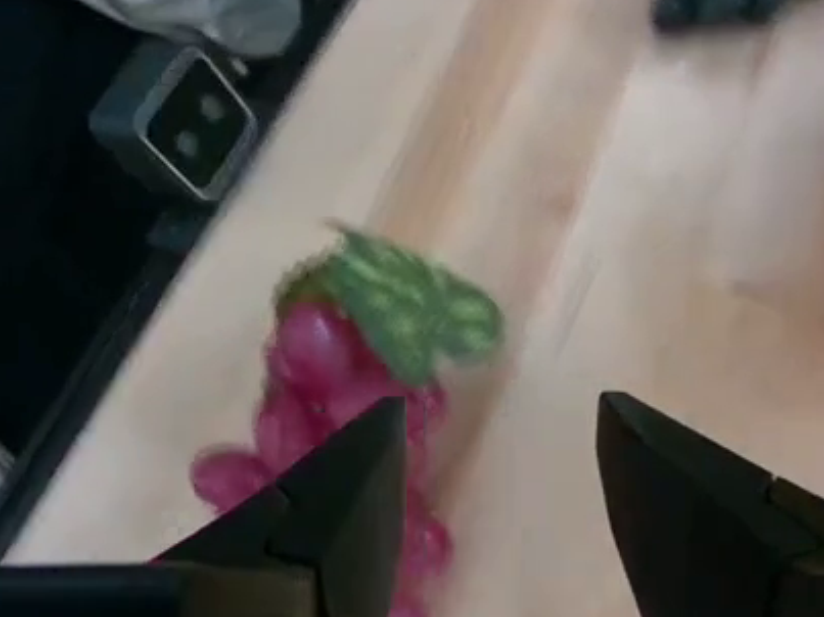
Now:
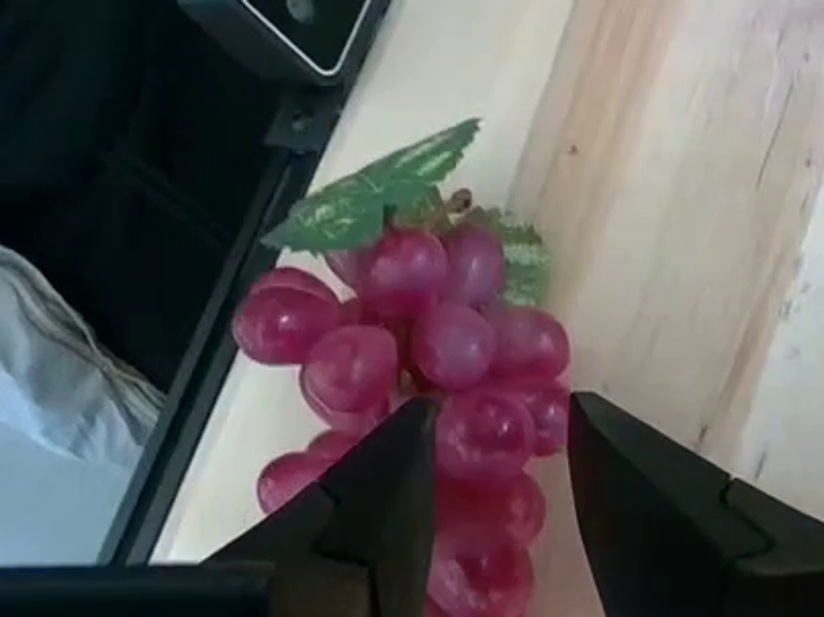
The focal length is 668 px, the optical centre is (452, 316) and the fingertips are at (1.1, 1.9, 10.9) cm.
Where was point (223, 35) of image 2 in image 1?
[123, 158]
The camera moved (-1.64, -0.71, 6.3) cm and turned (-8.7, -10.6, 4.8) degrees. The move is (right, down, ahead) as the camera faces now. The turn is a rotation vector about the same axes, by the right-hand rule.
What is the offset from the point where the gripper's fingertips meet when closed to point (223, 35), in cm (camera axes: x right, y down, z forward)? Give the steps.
In image 1: (123, 158)
Lens distortion: small
With the camera's turn undone = (123, 158) rotated by (8.7, 10.6, -4.8) degrees = (239, 85)
Shift in y = 85 - 35 = 50 px
Pixels from centre = 85 - 316 = -231 px
Depth = (focal length * move down - pixels from centre * move ahead) / shift = (668 * (-0.71) - (-231) * 6.3) / 50 = (-474.28 - (-1455.3)) / 50 = 981.02 / 50 = 19.6 cm
Right of the camera = (x - centre x) * depth / focal length = (223 - 452) * 19.6 / 668 = -6.7 cm
Down from the camera = (y - centre y) * depth / focal length = (35 - 316) * 19.6 / 668 = -8.2 cm
From the fingertips = (right, down, depth) - fingertips = (-6.7, -8.2, 19.6) - (1.1, 1.9, 10.9) = (-7.8, -10.1, 8.7) cm
Between the fingers? no
